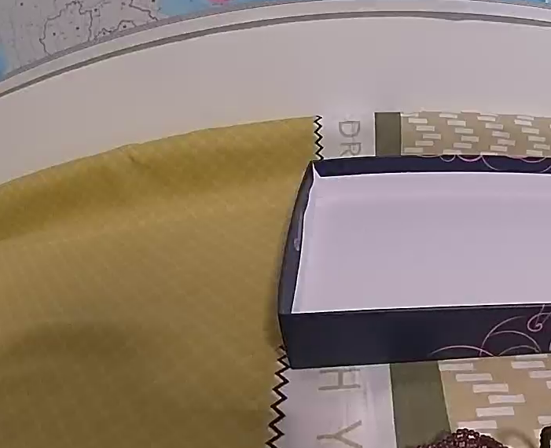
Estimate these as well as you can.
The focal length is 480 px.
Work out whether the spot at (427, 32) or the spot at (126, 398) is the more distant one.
spot at (427, 32)
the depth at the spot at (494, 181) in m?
0.342
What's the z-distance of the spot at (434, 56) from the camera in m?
0.405
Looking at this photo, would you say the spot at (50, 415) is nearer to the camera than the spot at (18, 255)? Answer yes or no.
yes
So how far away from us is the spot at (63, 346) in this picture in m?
0.270
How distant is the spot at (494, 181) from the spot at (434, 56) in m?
0.140
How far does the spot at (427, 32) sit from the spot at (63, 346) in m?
0.373
